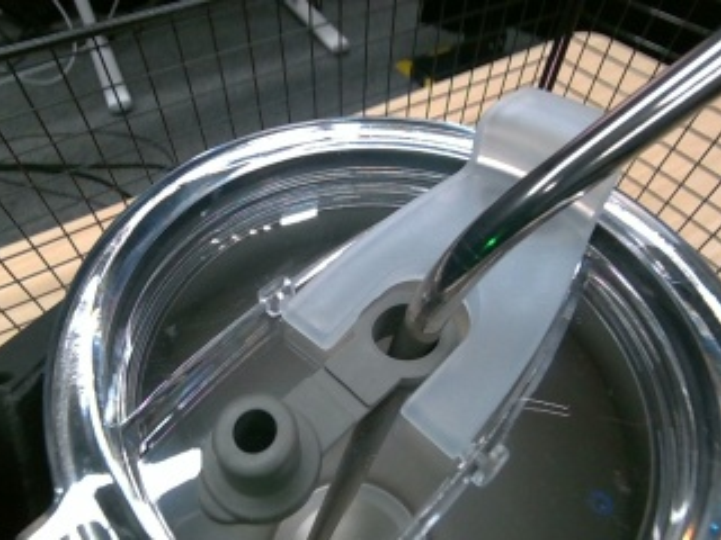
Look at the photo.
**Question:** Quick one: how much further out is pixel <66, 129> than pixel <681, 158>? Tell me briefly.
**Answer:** 1.04 m more distance.

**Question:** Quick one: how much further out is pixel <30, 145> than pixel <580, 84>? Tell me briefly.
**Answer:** 0.92 m more distance.

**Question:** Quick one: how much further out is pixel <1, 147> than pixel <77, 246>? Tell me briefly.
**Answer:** 1.05 m more distance.

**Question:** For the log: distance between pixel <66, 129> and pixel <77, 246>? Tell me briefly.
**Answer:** That's roughly 1.37 m.

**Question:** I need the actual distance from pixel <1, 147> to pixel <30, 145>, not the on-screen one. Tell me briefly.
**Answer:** About 0.08 m.

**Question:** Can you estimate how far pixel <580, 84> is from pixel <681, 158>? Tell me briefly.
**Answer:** It comes to 0.12 m.

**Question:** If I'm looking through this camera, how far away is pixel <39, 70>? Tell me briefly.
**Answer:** 1.60 m.

